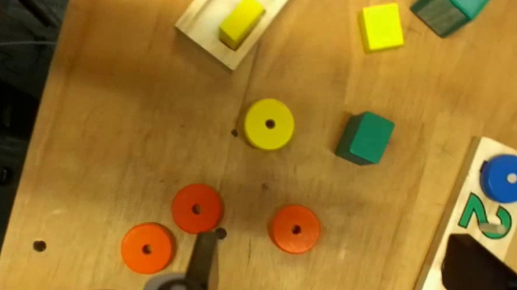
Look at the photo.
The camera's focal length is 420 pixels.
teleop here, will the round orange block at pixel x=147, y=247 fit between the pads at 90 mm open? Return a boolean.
True
